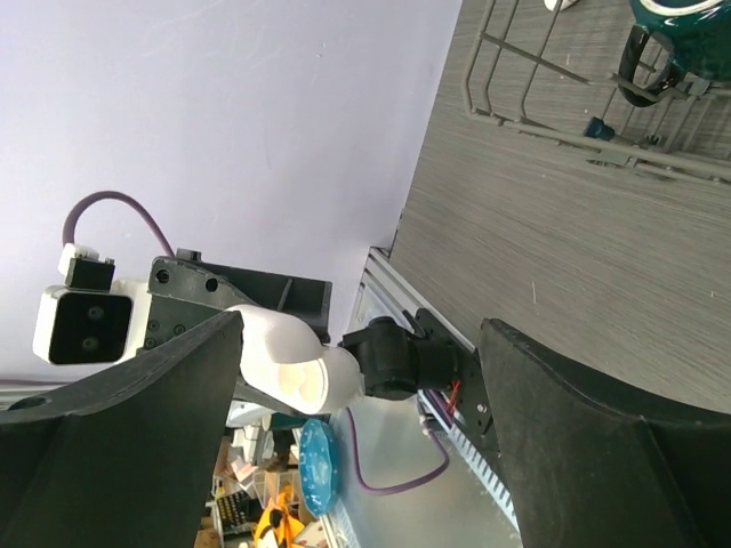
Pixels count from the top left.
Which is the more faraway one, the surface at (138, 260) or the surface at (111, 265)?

The surface at (138, 260)

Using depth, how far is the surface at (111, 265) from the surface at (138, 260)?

46.6 centimeters

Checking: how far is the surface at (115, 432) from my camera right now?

7.5 centimeters

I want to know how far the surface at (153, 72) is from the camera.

59.1 centimeters

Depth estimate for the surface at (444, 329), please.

59.8 centimeters

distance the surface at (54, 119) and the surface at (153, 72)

13.9 centimeters

